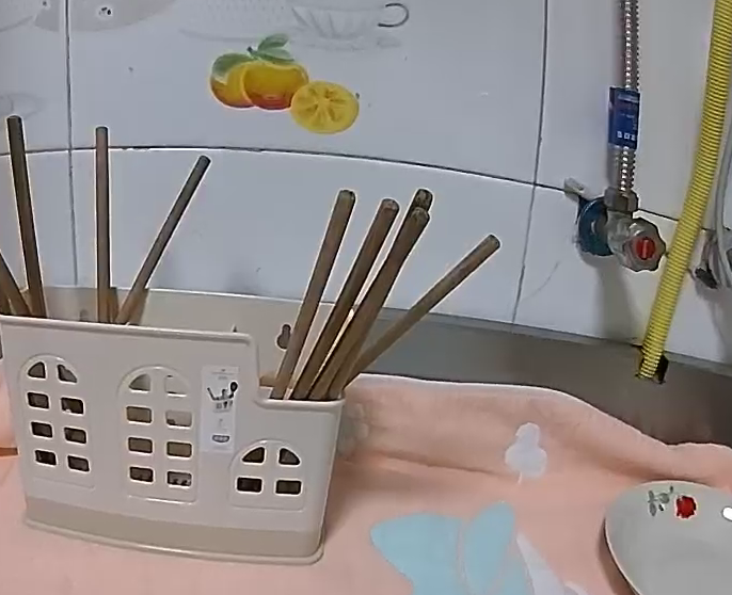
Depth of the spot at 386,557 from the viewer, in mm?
Roughly 390 mm
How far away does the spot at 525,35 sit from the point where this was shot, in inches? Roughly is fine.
Roughly 17 in
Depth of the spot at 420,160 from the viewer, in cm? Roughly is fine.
Roughly 46 cm
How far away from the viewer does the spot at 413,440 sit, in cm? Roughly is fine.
Roughly 48 cm
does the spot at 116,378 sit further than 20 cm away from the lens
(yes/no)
Yes
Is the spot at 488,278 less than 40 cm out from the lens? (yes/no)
No
